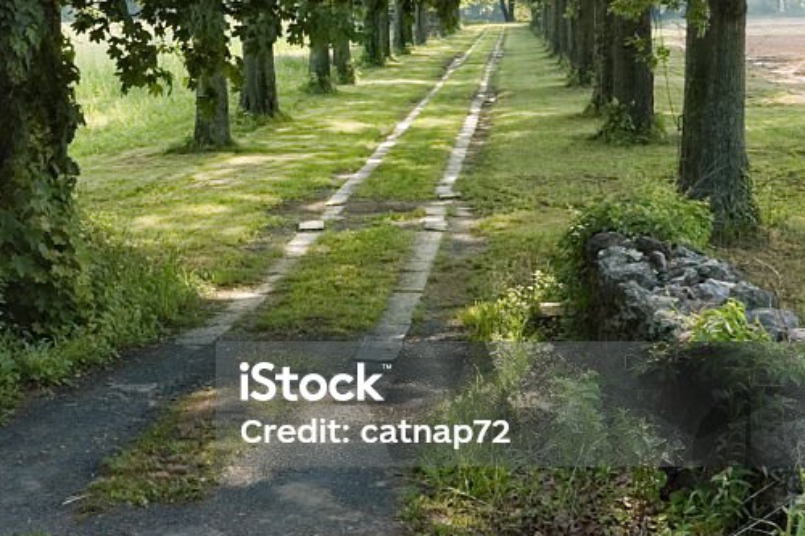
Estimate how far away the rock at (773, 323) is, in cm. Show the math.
Opposite edges: (748, 320), (796, 320)
Actual size ≈ 29.9 cm
Apparent size = 796 − 748 = 48 px
Focal length ≈ 1340 px
Depth = focal length × actual size ÷ apparent size = 1340 × 29.9 ÷ 48 = 834.7 cm
